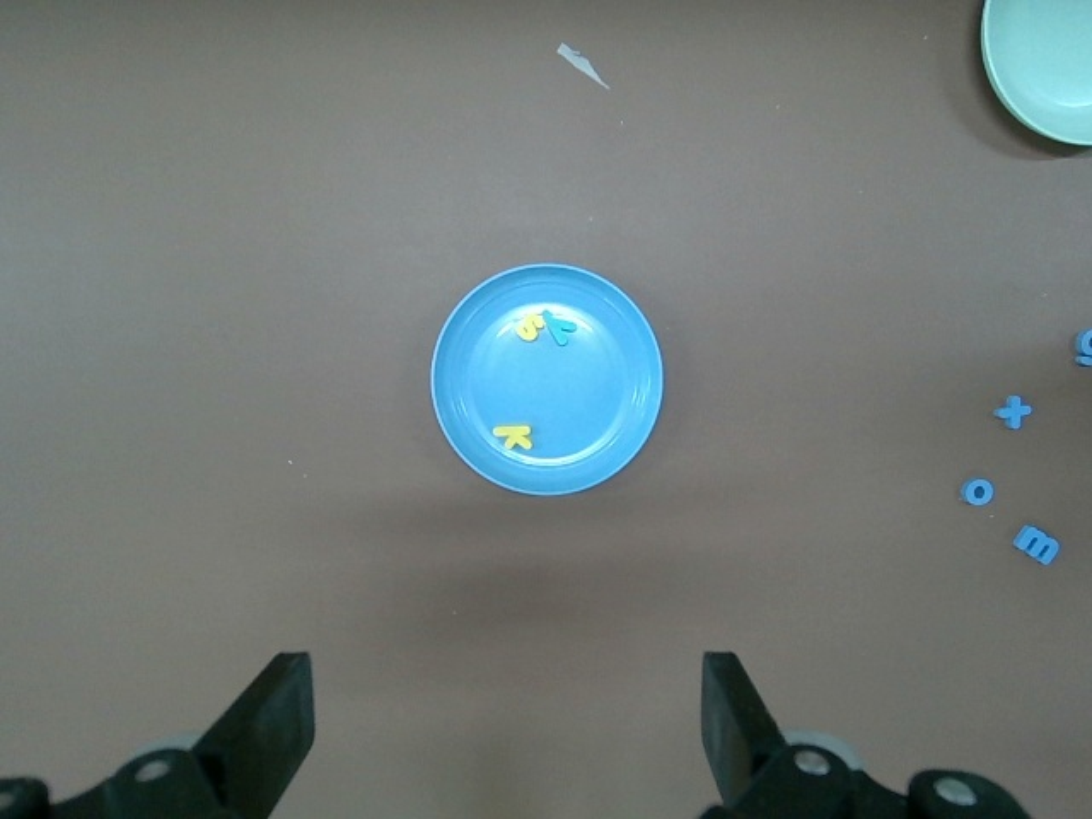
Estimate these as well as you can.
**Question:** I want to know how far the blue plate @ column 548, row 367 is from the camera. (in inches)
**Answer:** Around 22.9 in

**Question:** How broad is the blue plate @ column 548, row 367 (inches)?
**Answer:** Around 7.7 in

